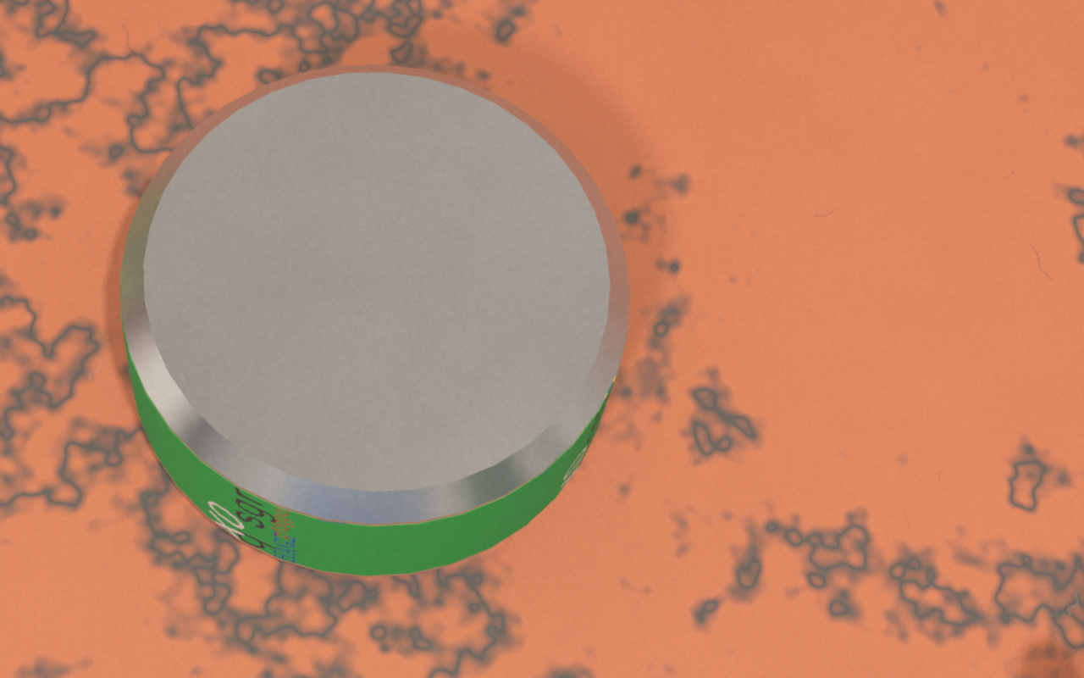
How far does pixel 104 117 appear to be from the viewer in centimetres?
40.4

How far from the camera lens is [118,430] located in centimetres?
37.9

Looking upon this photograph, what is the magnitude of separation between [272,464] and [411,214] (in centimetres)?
5.0

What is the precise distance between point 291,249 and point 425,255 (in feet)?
0.073

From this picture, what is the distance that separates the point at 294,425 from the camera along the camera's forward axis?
1.133 ft

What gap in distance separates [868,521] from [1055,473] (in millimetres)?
37

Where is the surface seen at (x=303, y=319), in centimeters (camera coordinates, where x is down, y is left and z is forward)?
(-0.3, 3.9, 35.3)

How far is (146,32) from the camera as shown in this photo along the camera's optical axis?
413 mm

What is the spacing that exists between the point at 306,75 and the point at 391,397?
0.207ft

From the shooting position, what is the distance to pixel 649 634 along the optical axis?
37.4 cm

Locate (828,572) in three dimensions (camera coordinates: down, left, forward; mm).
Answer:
(41, -51, 383)

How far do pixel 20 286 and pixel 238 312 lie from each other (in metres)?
0.057

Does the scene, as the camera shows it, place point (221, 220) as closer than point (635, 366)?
Yes

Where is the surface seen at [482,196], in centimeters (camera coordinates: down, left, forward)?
(-2.4, 1.0, 36.6)

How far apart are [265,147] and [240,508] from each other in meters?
0.061

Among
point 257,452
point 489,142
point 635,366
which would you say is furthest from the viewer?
point 635,366

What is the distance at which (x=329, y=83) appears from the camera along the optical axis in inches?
14.64

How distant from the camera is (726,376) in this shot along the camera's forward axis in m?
0.396

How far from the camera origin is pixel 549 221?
14.40 inches

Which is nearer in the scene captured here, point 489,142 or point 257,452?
point 257,452

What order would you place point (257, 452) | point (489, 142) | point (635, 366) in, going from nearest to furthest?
point (257, 452) → point (489, 142) → point (635, 366)

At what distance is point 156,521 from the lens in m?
0.373

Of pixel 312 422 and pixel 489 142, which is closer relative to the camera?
pixel 312 422
